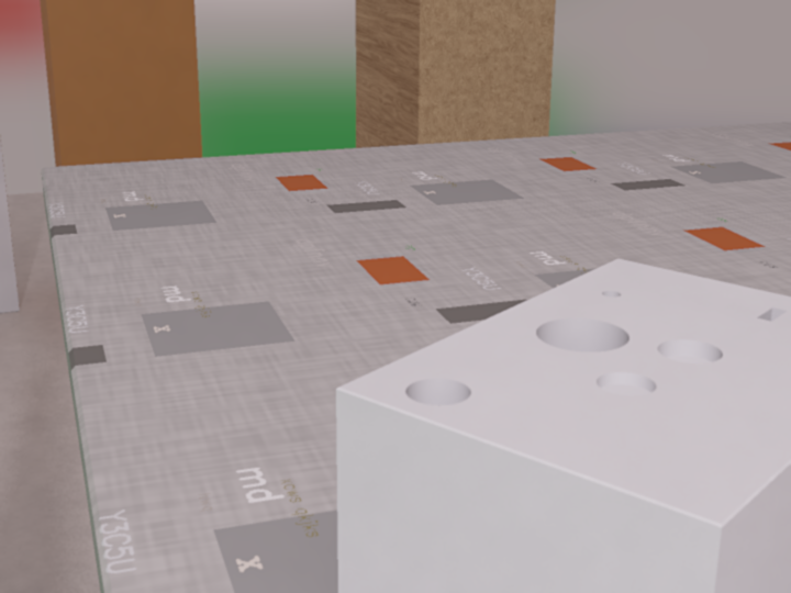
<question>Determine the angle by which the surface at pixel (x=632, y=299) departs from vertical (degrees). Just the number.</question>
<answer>90</answer>
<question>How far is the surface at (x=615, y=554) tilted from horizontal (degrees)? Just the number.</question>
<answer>90</answer>
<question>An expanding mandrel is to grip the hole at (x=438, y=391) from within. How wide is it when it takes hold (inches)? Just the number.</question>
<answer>0.7</answer>
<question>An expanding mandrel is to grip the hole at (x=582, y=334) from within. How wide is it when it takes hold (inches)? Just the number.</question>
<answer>1.1</answer>
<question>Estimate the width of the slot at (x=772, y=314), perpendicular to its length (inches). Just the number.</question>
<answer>0.2</answer>
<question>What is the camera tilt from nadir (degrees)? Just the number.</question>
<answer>71</answer>
